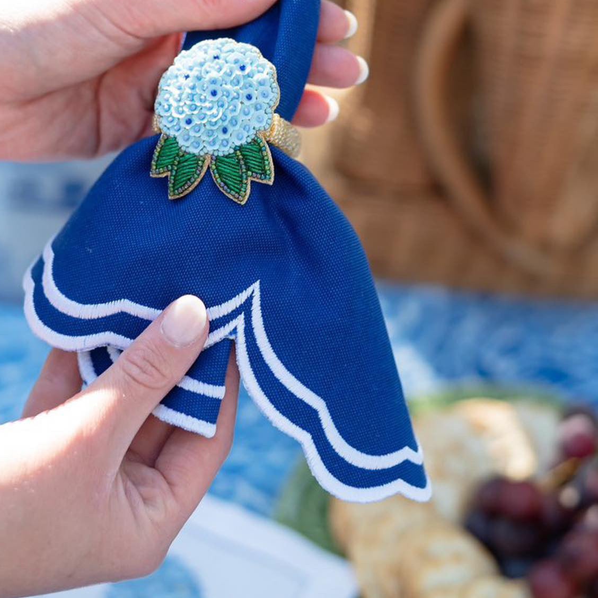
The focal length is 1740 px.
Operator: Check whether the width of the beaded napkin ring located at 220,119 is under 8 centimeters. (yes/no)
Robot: Yes
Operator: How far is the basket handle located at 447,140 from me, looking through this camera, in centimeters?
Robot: The camera is 98 centimeters from the basket handle located at 447,140.
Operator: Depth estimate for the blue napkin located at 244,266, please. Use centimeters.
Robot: 62 centimeters.
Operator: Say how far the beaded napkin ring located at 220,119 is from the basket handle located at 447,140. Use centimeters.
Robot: Roughly 38 centimeters.
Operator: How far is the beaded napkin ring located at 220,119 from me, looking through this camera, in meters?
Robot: Maybe 0.62 meters.
